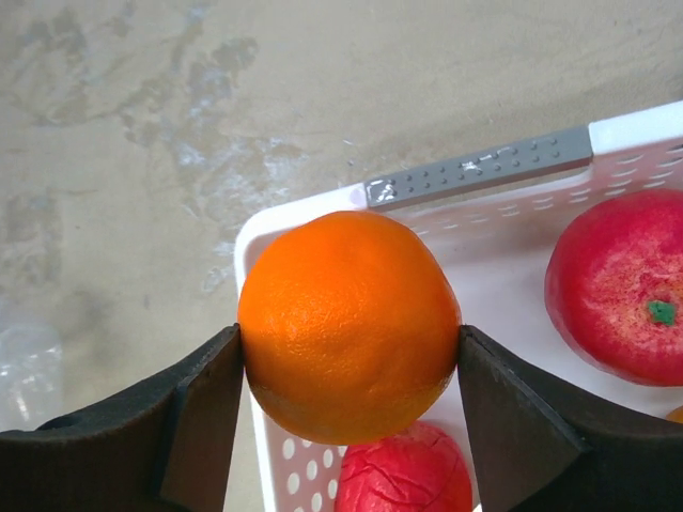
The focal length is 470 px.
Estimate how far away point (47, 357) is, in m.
0.35
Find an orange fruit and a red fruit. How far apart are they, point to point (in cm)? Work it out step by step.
Orange fruit: pixel (347, 315), depth: about 12.6 cm
Red fruit: pixel (662, 277), depth: about 15.0 cm
Difference across the image: about 10.2 cm
Depth difference = 15.0 - 12.6 = 2.4 cm
Distance = sqrt(difference across the image^2 + depth difference^2) = sqrt(10.2^2 + 2.4^2) = 10.5 cm
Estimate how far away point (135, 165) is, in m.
0.34
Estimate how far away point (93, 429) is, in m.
0.07
